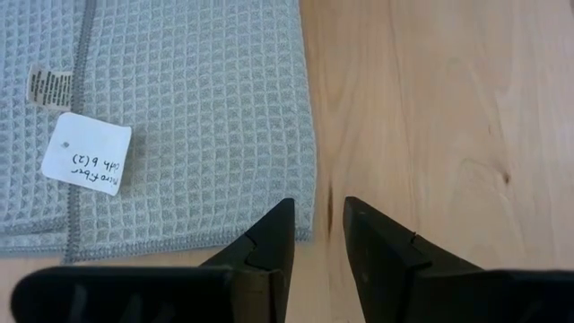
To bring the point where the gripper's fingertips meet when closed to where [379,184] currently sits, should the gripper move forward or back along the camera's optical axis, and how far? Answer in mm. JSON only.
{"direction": "forward", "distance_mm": 37}

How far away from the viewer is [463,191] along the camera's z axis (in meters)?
0.142

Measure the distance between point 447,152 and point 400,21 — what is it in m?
0.079

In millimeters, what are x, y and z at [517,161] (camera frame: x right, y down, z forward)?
(113, -1, 143)

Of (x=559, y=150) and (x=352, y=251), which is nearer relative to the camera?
(x=352, y=251)

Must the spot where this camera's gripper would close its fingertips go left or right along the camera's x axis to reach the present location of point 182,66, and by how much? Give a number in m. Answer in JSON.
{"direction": "left", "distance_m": 0.064}

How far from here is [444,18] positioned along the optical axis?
16.2 cm

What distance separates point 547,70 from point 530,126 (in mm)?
33

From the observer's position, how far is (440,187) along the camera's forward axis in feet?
0.472

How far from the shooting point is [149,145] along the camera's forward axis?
0.459 ft

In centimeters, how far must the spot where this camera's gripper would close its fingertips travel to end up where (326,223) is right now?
3.7

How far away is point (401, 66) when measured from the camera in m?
0.158

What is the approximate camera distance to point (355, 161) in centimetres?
15.0

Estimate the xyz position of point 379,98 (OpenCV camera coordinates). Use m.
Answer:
(0.048, -0.036, 0.156)

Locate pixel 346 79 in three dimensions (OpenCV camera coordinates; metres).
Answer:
(0.031, -0.047, 0.159)

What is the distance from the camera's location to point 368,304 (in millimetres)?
81

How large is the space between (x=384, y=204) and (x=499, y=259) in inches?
2.28

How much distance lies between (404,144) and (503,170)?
0.049 m

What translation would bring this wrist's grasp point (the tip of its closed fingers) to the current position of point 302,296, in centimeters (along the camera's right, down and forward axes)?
(-0.4, 4.4, 2.9)

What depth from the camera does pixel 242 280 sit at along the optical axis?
0.142 ft

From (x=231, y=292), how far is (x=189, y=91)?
124 mm

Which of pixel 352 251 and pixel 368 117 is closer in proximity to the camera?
pixel 352 251

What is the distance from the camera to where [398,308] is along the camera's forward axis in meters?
0.063

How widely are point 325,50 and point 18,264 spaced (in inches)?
7.64

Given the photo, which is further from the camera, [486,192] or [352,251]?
[486,192]
